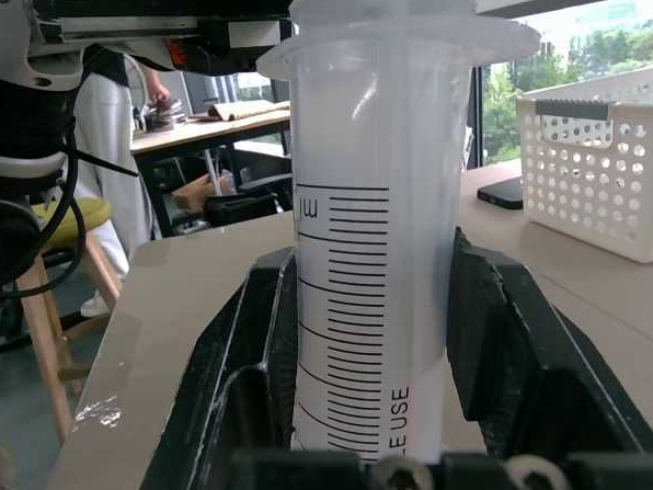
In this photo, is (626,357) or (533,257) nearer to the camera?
(626,357)

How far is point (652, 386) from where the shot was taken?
0.235 m

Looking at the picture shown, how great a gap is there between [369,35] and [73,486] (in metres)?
0.279

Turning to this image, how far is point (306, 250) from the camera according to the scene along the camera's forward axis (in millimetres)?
89

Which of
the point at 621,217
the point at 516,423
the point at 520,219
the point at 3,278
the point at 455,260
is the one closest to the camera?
the point at 516,423

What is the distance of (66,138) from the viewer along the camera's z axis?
234 millimetres

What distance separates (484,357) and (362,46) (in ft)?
0.186

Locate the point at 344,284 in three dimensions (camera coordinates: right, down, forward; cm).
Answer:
(0.3, 0.8, 8.4)

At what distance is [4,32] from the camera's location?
0.573 feet

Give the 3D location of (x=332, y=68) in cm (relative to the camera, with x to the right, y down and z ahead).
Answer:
(0.1, -3.2, 7.8)

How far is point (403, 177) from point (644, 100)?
513 mm

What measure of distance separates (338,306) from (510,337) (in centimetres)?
3.3

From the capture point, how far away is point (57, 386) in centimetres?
105.1

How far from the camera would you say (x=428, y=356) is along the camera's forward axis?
9.0 cm

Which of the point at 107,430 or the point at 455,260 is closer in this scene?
the point at 455,260

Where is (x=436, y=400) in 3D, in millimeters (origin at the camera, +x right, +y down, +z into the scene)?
(24, 35, 97)

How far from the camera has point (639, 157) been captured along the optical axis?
1.027 ft

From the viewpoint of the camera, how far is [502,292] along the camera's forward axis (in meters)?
0.070

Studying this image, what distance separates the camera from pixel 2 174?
21.7 centimetres

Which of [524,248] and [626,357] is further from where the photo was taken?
[524,248]

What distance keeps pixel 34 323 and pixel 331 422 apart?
113.4cm

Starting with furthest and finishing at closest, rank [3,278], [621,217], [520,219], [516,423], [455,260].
[520,219]
[621,217]
[3,278]
[455,260]
[516,423]

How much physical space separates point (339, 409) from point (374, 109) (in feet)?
0.201
